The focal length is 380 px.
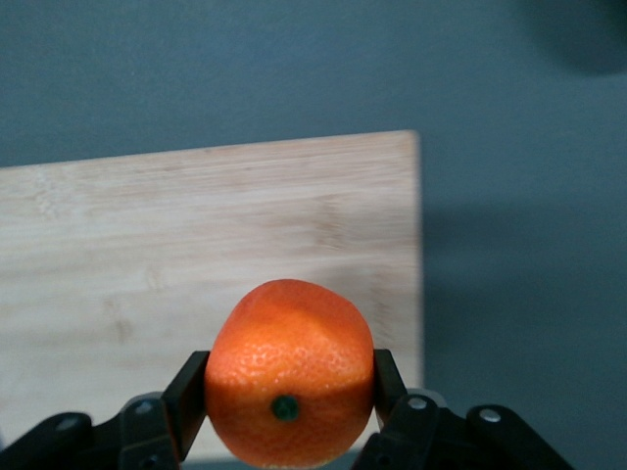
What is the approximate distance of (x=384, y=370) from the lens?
0.14 metres

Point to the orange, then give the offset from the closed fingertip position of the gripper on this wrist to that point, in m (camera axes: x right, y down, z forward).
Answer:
[289,383], offset (0.001, -0.015, -0.040)

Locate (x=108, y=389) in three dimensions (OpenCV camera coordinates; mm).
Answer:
(-158, 114, 286)

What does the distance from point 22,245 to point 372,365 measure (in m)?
0.25

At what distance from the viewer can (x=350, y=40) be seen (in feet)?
0.75

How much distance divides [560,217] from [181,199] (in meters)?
0.25

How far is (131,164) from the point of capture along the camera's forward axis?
0.24 m

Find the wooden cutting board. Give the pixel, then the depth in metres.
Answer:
[197,225], 0.248 metres

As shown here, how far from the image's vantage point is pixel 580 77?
234 millimetres

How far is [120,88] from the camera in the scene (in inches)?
9.25

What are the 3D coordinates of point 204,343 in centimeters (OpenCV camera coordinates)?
(-8.1, 7.5, 27.4)

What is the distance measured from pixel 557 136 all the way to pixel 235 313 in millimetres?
231

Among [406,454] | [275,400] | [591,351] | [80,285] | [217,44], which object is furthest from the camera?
[591,351]

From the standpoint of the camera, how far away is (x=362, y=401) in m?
0.13

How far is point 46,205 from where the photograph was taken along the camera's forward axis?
9.62 inches

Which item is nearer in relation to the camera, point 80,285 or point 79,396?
point 80,285

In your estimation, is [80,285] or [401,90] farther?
[80,285]

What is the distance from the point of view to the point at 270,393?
0.407 ft

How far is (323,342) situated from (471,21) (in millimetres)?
212
